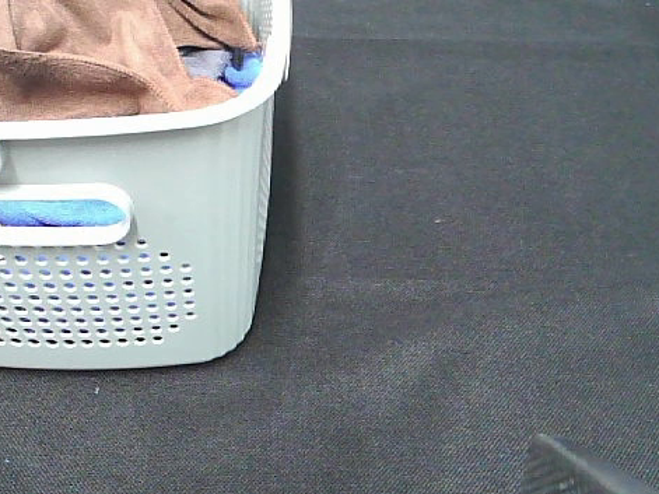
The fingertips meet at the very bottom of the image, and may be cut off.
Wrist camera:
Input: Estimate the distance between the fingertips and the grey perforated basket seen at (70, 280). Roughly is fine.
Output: 259 millimetres
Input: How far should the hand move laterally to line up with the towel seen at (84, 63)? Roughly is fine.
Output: left 103 millimetres
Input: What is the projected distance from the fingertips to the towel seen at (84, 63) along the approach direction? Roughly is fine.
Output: 385 millimetres
